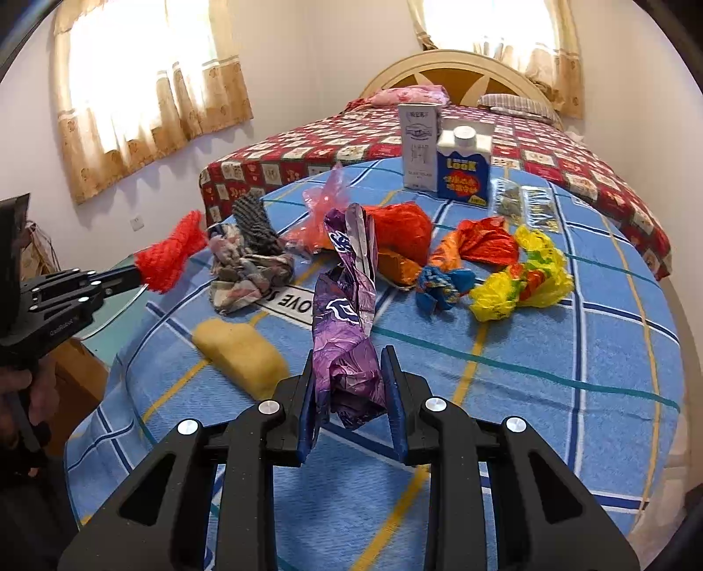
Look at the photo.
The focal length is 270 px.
| farther item, the surface at (369, 192) vs the surface at (420, 467) | surface at (369, 192) |
| the surface at (568, 339) camera distance (m) | 0.146 |
| Euclidean the surface at (479, 197)–the surface at (177, 86) (m) | 1.995 |
| the surface at (177, 86) vs the surface at (547, 177) farther | surface at (177, 86) |
| the surface at (568, 339) distance from the surface at (420, 467) (m) | 0.140 |
